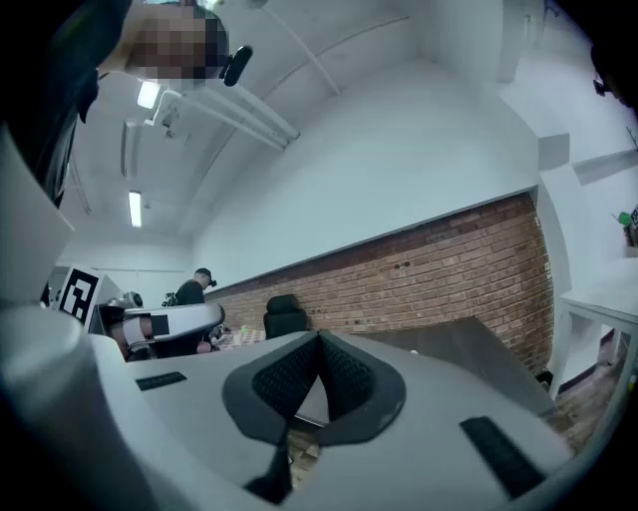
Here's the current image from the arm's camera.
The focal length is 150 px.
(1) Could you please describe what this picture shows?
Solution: A fisheye view from a gripper's camera shows a room with white walls, a brick section along the lower wall, a dark chair, and people nearby.
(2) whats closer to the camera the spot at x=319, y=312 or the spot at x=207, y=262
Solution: The spot at x=319, y=312
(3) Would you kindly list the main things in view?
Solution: I can see gripper jaws, a brick wall section, a dark chair, a grey tabletop, ceiling lights, pipes, a black-and-white marker and two people.
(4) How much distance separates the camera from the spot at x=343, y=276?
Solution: 3.8 ft
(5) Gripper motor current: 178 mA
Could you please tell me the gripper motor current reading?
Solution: The gripper motor current is 178 mA.
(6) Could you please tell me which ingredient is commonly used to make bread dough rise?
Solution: Yeast.
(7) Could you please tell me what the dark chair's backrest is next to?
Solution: The dark chair's backrest is next to the brick part of the wall.
